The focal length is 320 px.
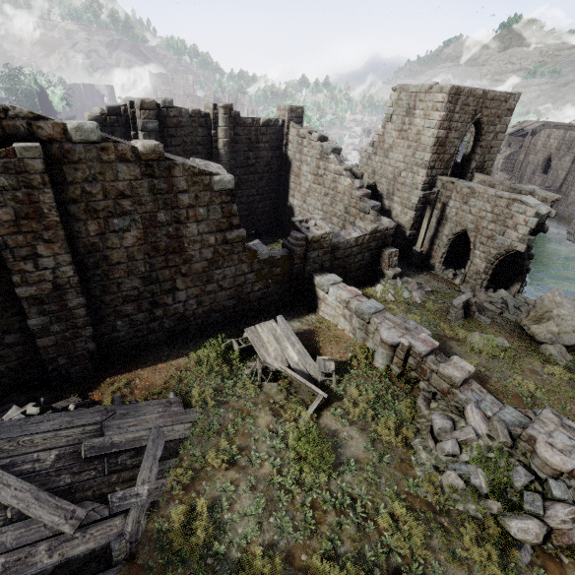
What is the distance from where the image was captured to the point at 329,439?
840cm

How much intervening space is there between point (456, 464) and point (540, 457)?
177 cm

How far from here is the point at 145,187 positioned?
8692mm

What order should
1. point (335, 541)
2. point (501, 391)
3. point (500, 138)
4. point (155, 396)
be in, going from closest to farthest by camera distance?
point (335, 541) → point (155, 396) → point (501, 391) → point (500, 138)

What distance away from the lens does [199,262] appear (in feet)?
35.4

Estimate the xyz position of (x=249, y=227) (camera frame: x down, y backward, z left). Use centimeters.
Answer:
(-430, -2241, 272)

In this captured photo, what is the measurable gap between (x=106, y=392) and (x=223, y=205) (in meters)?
6.72

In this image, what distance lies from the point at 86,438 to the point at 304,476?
5.00 metres

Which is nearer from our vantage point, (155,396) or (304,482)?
(304,482)

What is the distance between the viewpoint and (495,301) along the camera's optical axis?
52.6 feet

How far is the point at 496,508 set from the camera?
6.90 meters

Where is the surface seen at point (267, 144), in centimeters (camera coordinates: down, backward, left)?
(-931, -2015, 131)

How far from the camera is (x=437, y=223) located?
63.2 ft

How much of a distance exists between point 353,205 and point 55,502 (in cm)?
1619

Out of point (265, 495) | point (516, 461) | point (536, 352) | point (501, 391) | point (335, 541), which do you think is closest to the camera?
point (335, 541)

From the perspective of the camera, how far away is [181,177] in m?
9.13

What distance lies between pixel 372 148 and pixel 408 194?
460cm

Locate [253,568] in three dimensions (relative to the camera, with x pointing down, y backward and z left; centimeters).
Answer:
(510, -588, 62)

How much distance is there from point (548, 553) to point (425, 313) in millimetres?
8898

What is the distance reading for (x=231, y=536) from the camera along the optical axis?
6.37m

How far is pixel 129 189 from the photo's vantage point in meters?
8.48

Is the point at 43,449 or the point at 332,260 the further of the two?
the point at 332,260
